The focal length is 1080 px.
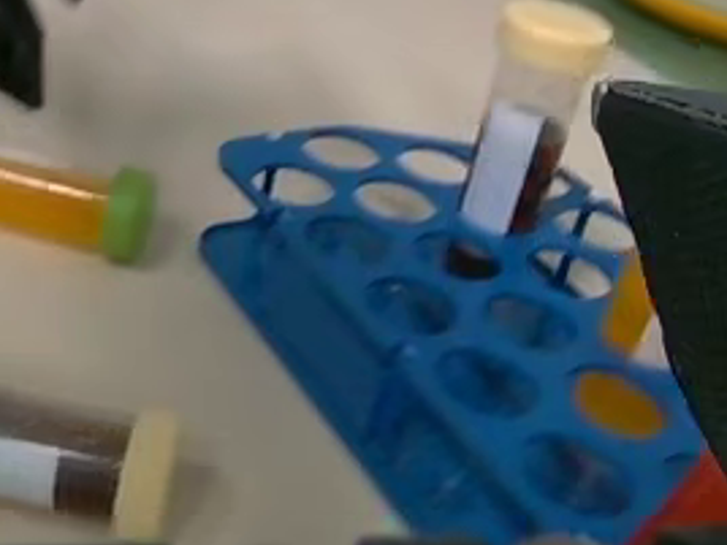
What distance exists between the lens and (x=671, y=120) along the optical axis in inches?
3.69

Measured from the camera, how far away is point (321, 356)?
0.34 meters

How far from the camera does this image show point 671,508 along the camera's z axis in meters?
0.26

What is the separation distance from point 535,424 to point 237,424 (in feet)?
0.29

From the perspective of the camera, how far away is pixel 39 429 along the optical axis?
27.4 centimetres

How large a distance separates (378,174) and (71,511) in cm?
16.8

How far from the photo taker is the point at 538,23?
336mm

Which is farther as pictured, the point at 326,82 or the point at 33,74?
the point at 326,82

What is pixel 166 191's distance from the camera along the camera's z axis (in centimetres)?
42.9

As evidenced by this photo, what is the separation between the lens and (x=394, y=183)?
391mm

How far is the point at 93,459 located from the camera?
27.3 centimetres

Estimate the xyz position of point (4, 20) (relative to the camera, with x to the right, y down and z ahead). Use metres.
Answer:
(-0.119, -0.084, 0.339)

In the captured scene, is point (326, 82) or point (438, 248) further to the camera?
point (326, 82)

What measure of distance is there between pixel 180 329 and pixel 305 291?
0.05 m

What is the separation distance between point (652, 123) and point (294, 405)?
26.1 cm

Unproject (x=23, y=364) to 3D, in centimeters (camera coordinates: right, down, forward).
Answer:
(-10.6, 2.9, 32.9)

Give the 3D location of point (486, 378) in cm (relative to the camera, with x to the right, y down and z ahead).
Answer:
(3.4, 2.9, 32.1)

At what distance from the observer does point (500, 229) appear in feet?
1.23

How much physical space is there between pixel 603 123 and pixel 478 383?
0.22 m

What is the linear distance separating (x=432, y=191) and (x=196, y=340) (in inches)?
3.85
